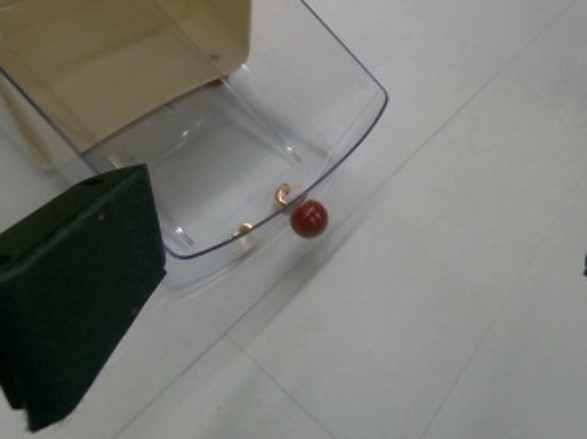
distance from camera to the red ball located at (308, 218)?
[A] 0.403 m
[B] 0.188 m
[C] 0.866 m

B

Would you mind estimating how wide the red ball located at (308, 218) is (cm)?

1.6 cm

